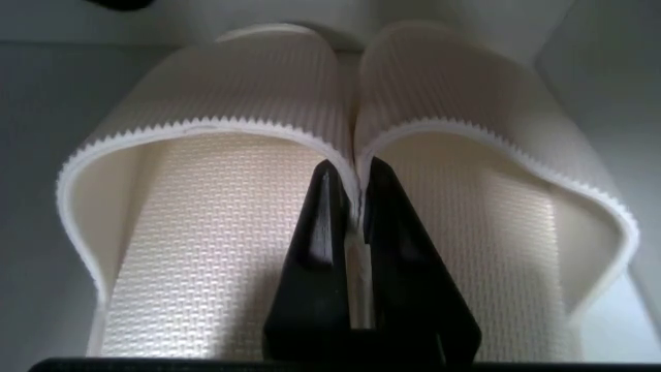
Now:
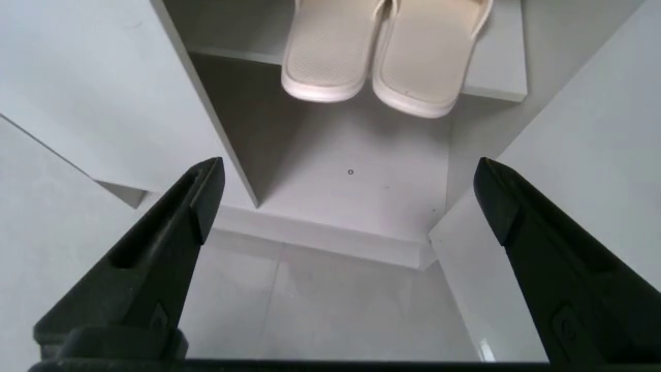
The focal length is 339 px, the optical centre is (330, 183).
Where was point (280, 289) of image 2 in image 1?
out of view
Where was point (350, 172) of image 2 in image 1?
out of view
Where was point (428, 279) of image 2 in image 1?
out of view
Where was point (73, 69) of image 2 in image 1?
out of view
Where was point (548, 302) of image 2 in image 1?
on the gripper
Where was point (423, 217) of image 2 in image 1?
out of view
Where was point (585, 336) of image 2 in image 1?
on the gripper
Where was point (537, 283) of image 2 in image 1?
on the gripper
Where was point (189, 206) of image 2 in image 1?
on the gripper
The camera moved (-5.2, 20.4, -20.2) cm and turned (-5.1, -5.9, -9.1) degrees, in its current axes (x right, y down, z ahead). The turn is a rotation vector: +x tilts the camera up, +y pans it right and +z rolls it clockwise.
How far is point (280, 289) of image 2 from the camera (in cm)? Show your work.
In image 1: out of view, so can't triangulate
Depth: about 58.7 cm
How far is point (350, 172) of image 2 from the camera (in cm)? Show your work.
In image 1: out of view, so can't triangulate
Depth: about 51.2 cm
